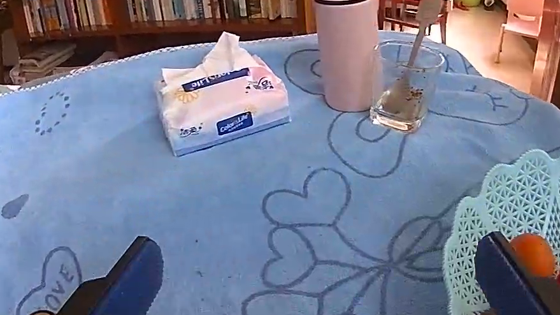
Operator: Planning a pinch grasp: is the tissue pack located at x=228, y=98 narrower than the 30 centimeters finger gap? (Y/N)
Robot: Y
